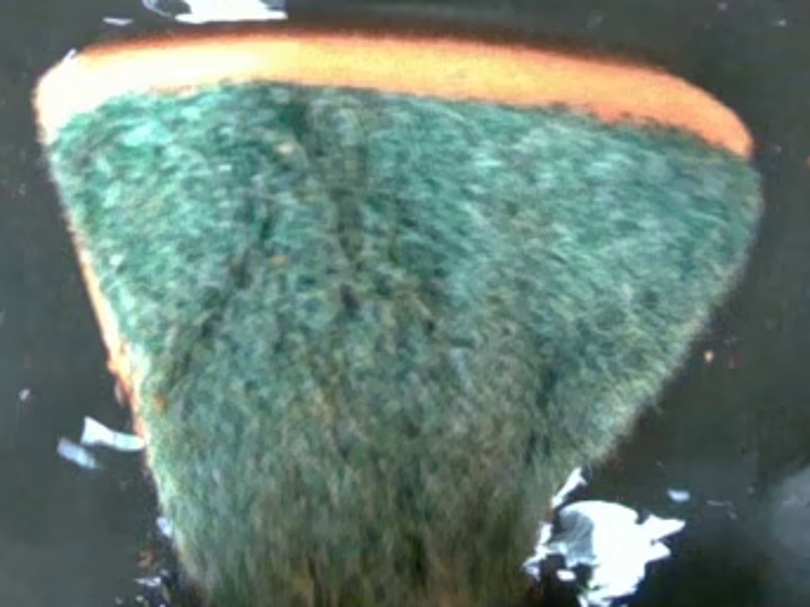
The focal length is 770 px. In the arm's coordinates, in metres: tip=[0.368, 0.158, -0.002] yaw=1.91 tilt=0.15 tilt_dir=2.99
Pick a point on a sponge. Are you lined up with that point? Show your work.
Sponge: pixel (414, 230)
Where the gripper would land: (358, 575)
Gap right in the image ≈ 0.004 m
Gap up in the image ≈ 0.045 m
Image right, in the arm's axes = (cos(yaw), sin(yaw)) = (cos(1.91), sin(1.91)) = (-0.333, 0.943)
Image up, in the arm's axes = (-sin(yaw), cos(yaw)) = (-0.943, -0.333)
Move = gap right × image right + gap up × image up = 0.004 × (-0.333, 0.943) + 0.045 × (-0.943, -0.333) = (-0.044, -0.011) m
New position = tip + move = (0.368, 0.158) + (-0.044, -0.011) = (0.324, 0.147) m
Distance to move = √((-0.044)² + (-0.011)²) = 0.045 m
Lined up (within 0.02 m)? 0.045 ≥ 0.02, so no
